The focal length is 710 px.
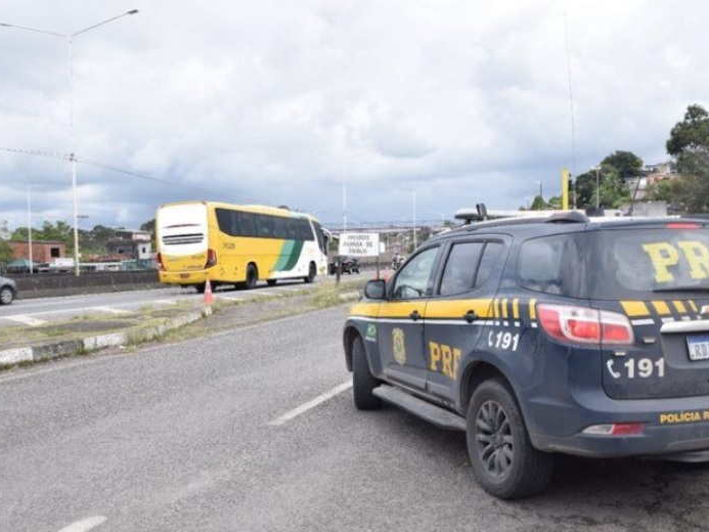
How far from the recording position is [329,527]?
3998mm

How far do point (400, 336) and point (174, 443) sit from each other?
205cm

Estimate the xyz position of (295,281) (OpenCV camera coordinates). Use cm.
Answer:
(-318, 85, 3814)

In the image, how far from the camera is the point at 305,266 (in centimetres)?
3419

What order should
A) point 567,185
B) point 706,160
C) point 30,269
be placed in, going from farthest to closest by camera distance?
point 30,269
point 706,160
point 567,185

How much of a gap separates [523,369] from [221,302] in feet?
54.2

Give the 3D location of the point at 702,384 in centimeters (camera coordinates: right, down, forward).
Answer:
(193, 66, 392)

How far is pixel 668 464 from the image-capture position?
493 cm

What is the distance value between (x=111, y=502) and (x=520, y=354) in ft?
8.84

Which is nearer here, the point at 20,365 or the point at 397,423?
the point at 397,423

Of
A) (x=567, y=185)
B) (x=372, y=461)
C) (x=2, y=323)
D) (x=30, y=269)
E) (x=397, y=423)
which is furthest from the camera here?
(x=30, y=269)

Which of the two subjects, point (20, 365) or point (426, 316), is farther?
point (20, 365)

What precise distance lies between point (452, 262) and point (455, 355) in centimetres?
83

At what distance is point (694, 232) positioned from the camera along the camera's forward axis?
4269mm

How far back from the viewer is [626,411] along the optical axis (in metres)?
3.79

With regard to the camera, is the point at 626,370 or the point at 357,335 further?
the point at 357,335

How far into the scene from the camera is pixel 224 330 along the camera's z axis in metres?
14.6

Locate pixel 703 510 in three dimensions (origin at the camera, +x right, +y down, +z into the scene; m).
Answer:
(2.03, 1.42, 4.11)

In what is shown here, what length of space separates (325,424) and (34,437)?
2514mm

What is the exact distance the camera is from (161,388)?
827 cm

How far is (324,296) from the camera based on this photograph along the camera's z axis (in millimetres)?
21186

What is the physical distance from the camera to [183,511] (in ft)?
14.1

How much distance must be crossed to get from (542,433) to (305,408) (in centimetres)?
336
